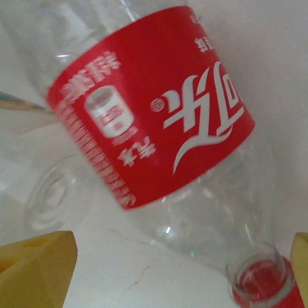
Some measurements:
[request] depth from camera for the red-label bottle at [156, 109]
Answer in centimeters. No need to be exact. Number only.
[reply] 7
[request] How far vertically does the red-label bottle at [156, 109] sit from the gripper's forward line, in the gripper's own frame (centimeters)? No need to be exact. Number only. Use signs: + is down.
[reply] -5
